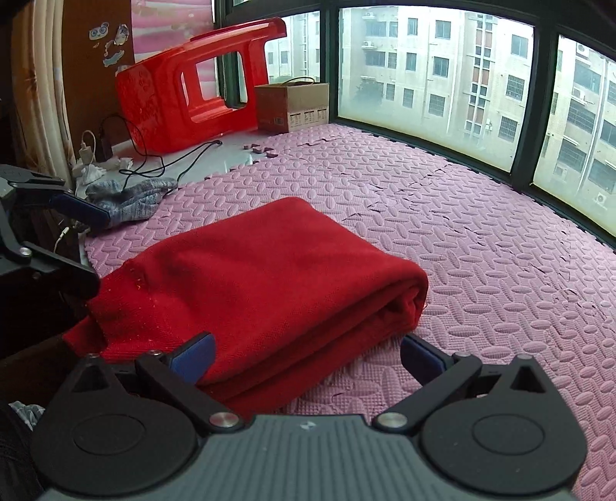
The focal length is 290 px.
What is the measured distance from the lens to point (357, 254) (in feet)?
0.703

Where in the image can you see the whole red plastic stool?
(185,89)

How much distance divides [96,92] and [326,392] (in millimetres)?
1152

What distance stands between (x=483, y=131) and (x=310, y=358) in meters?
0.670

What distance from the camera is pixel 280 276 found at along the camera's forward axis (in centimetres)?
18.2

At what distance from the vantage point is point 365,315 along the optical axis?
0.191 metres

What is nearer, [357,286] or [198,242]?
[357,286]

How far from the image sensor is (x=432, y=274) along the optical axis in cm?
28.7

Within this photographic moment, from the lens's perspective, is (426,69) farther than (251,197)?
Yes

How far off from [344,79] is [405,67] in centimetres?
21.6

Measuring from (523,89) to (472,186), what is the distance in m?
0.286

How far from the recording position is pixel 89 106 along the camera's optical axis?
677mm

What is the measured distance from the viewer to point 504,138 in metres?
0.497

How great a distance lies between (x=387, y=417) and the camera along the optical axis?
0.183 ft

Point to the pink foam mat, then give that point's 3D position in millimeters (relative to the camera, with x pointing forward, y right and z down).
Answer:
(481, 251), at (321, 226, -20)

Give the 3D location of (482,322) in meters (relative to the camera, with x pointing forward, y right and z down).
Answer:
(0.233, 0.168, 0.054)

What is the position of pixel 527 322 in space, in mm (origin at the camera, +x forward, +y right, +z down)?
(228, 229, 58)

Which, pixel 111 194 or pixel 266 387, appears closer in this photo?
pixel 266 387

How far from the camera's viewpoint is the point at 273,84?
0.742 metres
